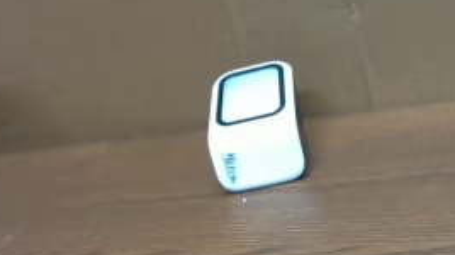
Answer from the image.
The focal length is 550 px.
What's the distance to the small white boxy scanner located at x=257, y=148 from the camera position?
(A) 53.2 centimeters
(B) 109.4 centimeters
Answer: A
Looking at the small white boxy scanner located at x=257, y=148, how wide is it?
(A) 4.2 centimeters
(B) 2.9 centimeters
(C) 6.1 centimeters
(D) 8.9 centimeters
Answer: D
